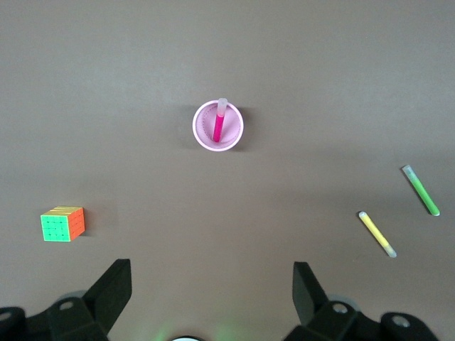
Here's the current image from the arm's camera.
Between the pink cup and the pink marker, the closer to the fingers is the pink marker.
